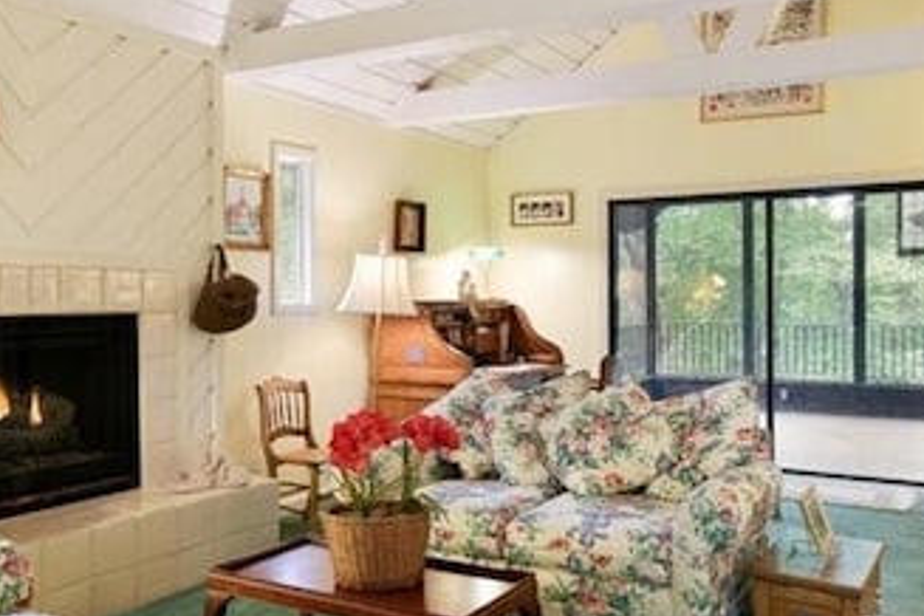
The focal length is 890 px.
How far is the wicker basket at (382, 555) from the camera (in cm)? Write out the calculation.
Opposite edges: (324, 541), (428, 541)
Physical size ~ 30.4 cm
Size in the image = 428 - 324 = 104 px
Distance from the camera = focal length * physical size / size in the image = 890 * 30.4 / 104 = 260.2 cm
